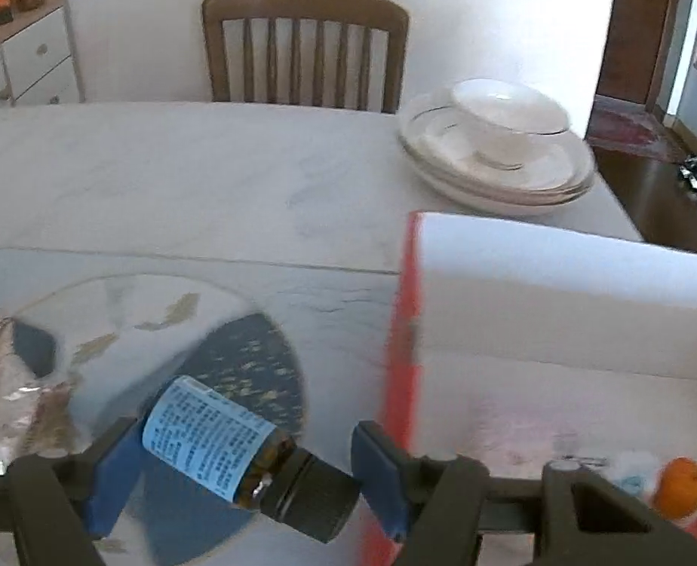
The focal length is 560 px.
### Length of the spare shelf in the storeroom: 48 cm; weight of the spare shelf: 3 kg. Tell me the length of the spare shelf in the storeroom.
The spare shelf in the storeroom is 48 cm long.

### Which is the closer of the two, the bowl @ (497, 146) or the chair @ (305, 40)?
Closer: the bowl

### What's the 3D distance point (501, 462) to the mat @ (186, 328)? In millimeters, please.
Estimated: 232 millimeters.

### Which is nearest the camera out of the mat @ (186, 328) and the small brown bottle @ (213, 445)?
The small brown bottle, by the look of it.

### Measure how far the chair @ (305, 40) and the small brown bottle @ (213, 445) are from each other. In millimeters, please.
My estimate is 1211 millimeters.

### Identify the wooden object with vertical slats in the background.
A chair

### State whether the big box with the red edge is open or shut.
Open

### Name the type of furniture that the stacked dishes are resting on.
A white table

